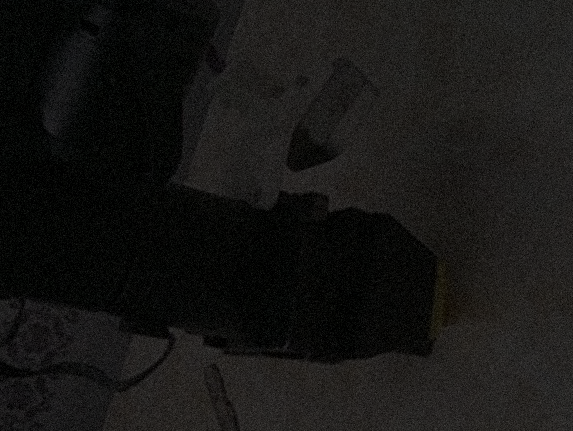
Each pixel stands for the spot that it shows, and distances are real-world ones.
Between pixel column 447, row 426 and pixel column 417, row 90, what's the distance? About 19.1 centimeters, straight-line.
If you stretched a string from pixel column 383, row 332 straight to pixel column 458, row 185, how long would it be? Roughly 10.3 centimeters in a straight line.
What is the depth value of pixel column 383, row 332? About 31.0 centimeters.
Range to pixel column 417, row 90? 43.9 centimeters or so.
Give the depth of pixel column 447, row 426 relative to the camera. About 33.5 centimeters from the camera.
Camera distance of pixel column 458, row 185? That's 38.0 centimeters.
